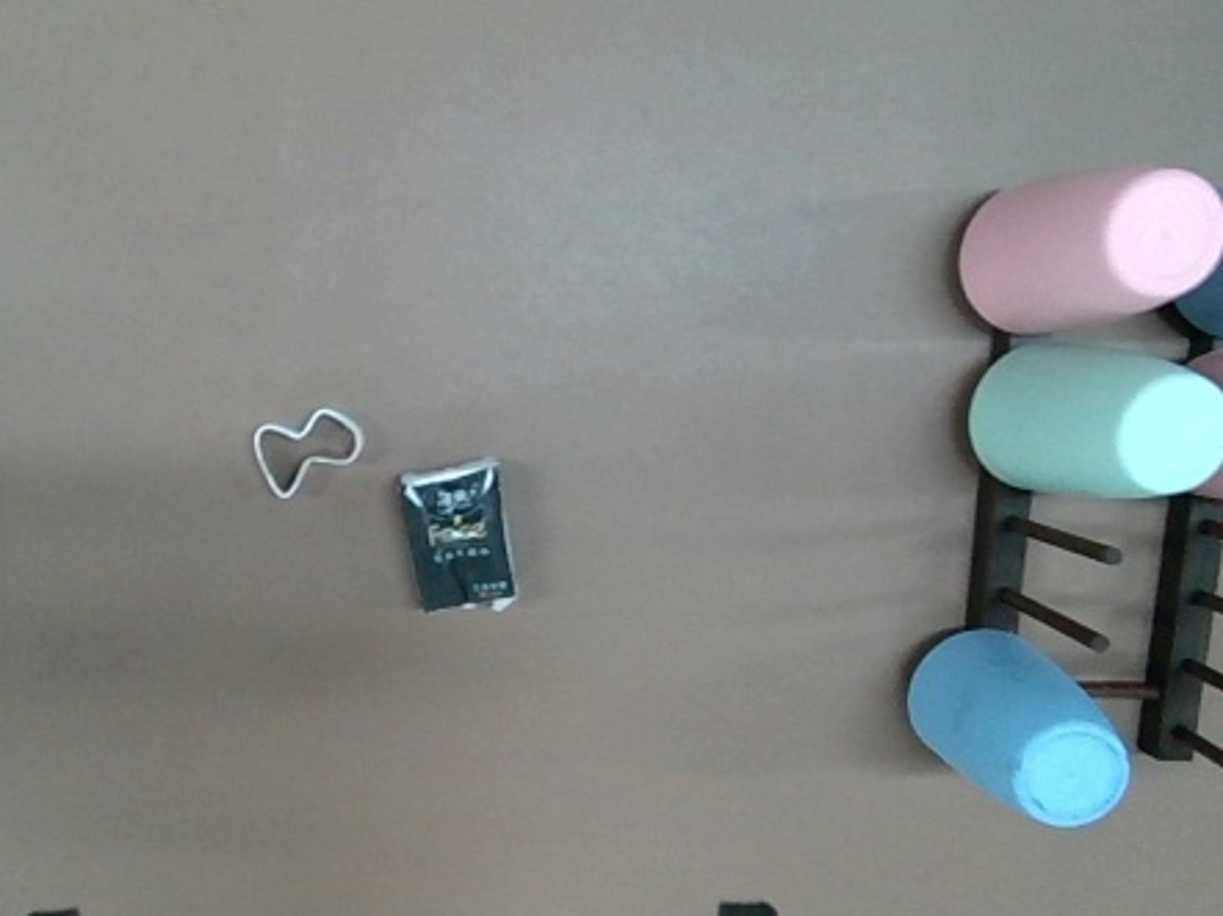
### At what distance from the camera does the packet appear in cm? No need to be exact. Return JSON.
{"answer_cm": 56}

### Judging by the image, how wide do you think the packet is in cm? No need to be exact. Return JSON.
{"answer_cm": 5}

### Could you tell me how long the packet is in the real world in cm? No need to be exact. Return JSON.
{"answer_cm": 8}

